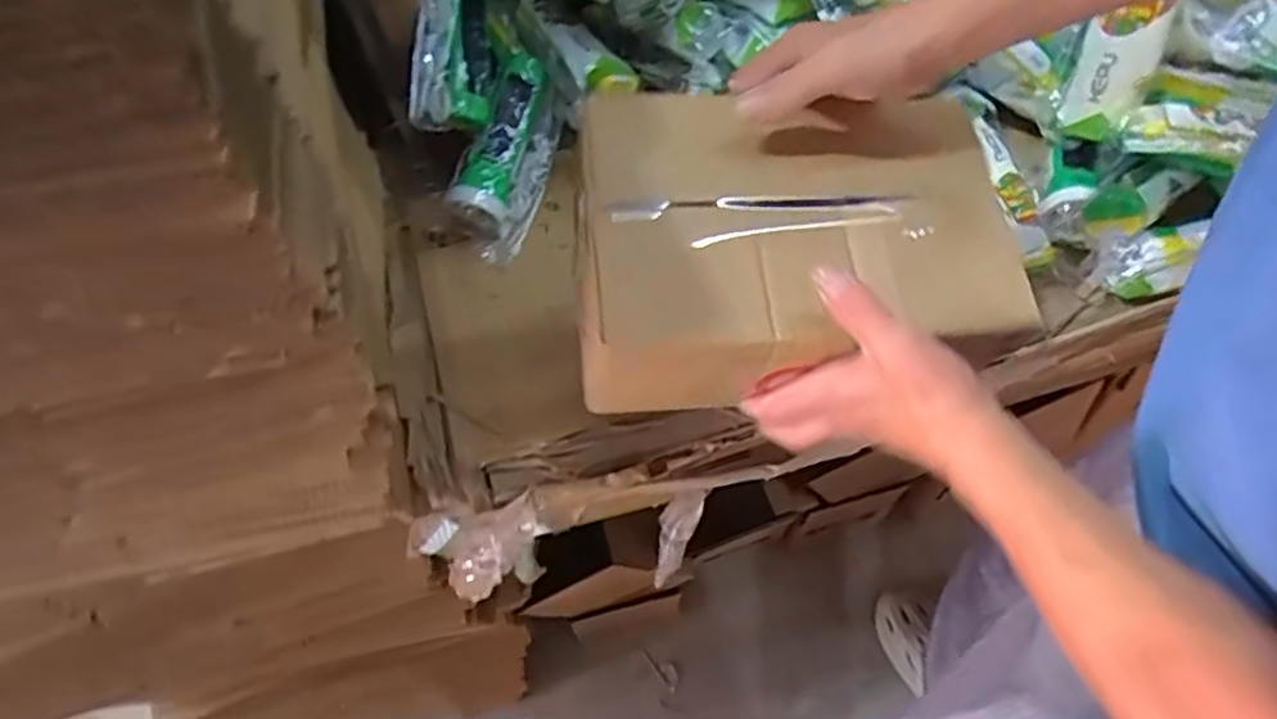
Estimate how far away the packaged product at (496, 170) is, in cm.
71.0
